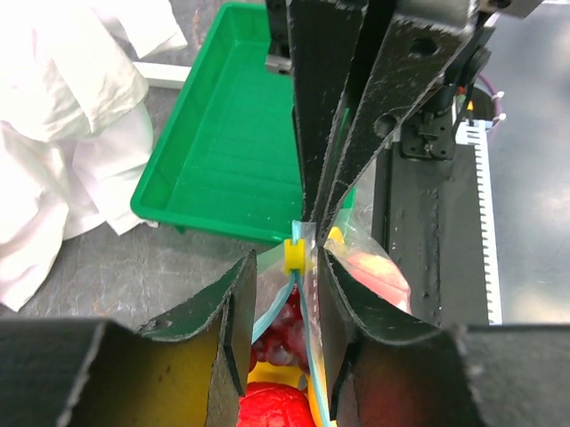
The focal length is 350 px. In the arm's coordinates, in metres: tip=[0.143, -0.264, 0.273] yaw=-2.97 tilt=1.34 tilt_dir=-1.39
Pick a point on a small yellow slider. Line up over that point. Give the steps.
Small yellow slider: at (296, 255)
Going straight down, the gripper lands at: (286, 258)
Error right in the picture ≈ 0.005 m
Error up in the picture ≈ -0.003 m
Picture right, in the arm's axes = (cos(yaw), sin(yaw)) = (cos(-2.97), sin(-2.97)) = (-0.985, -0.171)
Picture up, in the arm's axes = (-sin(yaw), cos(yaw)) = (0.171, -0.985)
Move = error right * picture right + error up * picture up = 0.005 * (-0.985, -0.171) + (-0.003) * (0.171, -0.985) = (-0.005, 0.002) m
New position = tip + move = (0.143, -0.264) + (-0.005, 0.002) = (0.138, -0.262) m
Length of the move = sqrt((-0.005)^2 + 0.002^2) = 0.005 m
Already lined up (within 0.02 m)? 0.005 < 0.02, so yes
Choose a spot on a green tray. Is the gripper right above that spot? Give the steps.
Green tray: at (233, 133)
Going straight down, the gripper lands at: (286, 258)
Error right in the picture ≈ -0.095 m
Error up in the picture ≈ 0.278 m
Picture right, in the arm's axes = (cos(yaw), sin(yaw)) = (cos(-2.97), sin(-2.97)) = (-0.985, -0.171)
Picture up, in the arm's axes = (-sin(yaw), cos(yaw)) = (0.171, -0.985)
Move = error right * picture right + error up * picture up = -0.095 * (-0.985, -0.171) + 0.278 * (0.171, -0.985) = (0.141, -0.258) m
New position = tip + move = (0.143, -0.264) + (0.141, -0.258) = (0.284, -0.522) m
Length of the move = sqrt(0.141^2 + (-0.258)^2) = 0.294 m
Lined up (within 0.02 m)? 0.294 >= 0.02, so no
